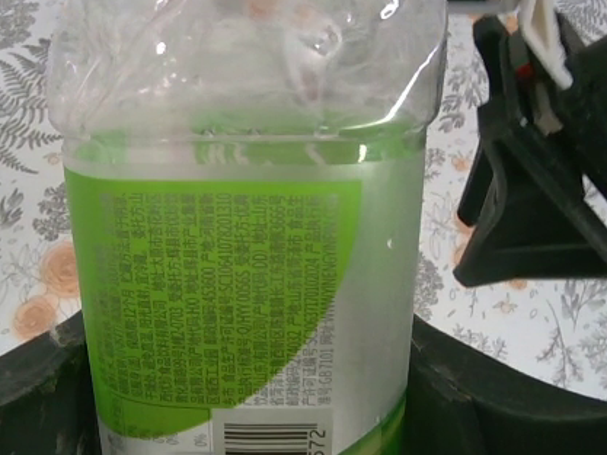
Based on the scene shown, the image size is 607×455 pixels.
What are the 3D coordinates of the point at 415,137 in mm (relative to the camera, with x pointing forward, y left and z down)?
(72, -14, -11)

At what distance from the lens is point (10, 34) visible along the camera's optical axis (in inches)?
18.07

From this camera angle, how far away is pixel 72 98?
6.8 cm

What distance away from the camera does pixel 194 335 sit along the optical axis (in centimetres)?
7.2

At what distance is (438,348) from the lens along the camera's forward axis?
0.098 metres

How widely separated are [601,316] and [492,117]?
0.324m

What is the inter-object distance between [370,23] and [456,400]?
47 millimetres

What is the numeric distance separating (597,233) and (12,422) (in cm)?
24.6

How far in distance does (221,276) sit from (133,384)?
0.070 feet

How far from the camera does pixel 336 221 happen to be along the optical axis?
0.069m

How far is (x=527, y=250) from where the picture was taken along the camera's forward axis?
279 millimetres

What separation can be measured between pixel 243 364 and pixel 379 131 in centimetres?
3.4

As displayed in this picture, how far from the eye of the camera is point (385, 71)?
68 millimetres

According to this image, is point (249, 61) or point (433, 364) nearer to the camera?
point (249, 61)

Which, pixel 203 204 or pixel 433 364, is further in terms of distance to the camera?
pixel 433 364

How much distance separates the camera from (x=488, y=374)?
0.284 feet

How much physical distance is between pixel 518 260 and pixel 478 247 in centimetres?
2.0

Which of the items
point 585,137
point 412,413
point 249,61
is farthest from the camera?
point 585,137

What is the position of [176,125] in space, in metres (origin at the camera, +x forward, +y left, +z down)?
(0.065, 0.015, -0.012)

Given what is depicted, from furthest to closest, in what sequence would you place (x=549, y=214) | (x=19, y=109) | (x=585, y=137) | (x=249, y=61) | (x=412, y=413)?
(x=19, y=109) → (x=549, y=214) → (x=585, y=137) → (x=412, y=413) → (x=249, y=61)

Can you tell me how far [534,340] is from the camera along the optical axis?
1.506ft

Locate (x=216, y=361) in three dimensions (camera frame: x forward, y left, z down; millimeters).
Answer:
(73, 11, 17)

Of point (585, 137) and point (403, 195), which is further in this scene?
point (585, 137)
